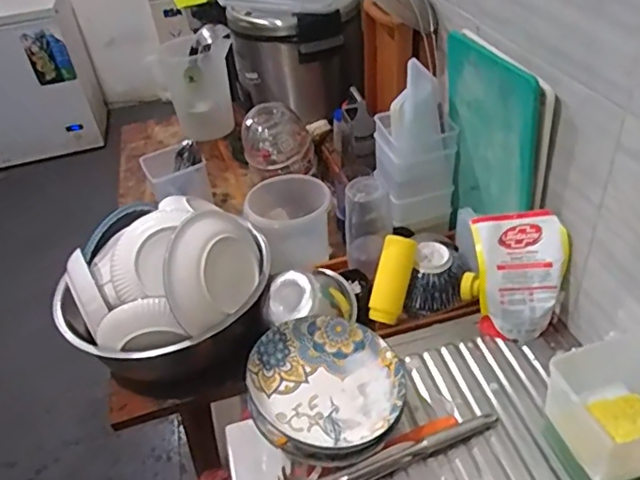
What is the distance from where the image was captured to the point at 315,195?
49.02 inches

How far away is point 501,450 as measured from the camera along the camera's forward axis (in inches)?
31.35

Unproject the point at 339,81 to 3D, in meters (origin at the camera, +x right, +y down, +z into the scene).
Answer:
(0.054, -0.438, 1.540)

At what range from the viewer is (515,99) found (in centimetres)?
85.2

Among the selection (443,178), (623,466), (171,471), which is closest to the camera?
(623,466)

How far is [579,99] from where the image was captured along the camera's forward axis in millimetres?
756

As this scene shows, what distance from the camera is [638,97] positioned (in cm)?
65.7

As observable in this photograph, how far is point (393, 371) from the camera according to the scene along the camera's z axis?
2.725 ft

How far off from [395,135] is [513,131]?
0.247 metres

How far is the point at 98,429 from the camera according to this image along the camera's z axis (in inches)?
68.19

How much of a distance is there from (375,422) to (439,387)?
0.514 feet

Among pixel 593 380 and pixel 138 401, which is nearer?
pixel 593 380

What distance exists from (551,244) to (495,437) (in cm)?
30.9

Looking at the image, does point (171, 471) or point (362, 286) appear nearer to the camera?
point (362, 286)

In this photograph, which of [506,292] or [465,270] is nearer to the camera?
[506,292]

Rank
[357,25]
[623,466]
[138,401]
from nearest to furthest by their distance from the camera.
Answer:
[623,466], [138,401], [357,25]

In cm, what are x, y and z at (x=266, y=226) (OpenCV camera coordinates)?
(-10.7, -2.7, 111.5)

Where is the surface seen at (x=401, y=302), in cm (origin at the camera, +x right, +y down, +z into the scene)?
(14.8, 11.3, 101.7)

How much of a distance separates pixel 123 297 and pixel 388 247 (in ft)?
1.514

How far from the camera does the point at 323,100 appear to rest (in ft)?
5.247

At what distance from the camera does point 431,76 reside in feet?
3.606

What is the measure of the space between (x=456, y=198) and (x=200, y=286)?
1.823 feet

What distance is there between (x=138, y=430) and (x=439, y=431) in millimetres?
1211
